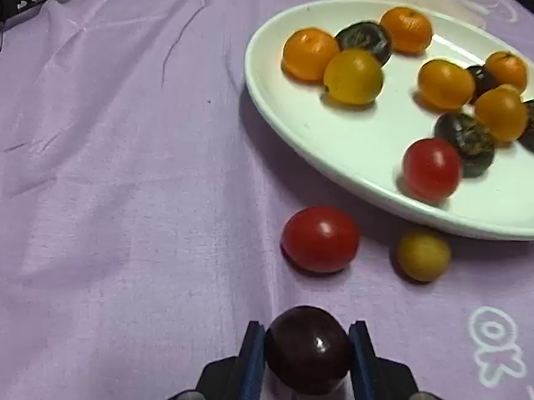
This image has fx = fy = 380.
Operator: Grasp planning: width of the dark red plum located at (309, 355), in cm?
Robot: 2.6 cm
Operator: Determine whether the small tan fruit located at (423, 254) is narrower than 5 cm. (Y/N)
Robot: Y
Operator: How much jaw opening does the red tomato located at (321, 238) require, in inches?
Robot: 1.3 in
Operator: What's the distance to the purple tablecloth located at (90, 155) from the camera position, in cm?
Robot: 19.0 cm
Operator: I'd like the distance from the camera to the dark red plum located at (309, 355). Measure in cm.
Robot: 10.7 cm
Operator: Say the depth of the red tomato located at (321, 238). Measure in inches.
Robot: 6.0 in
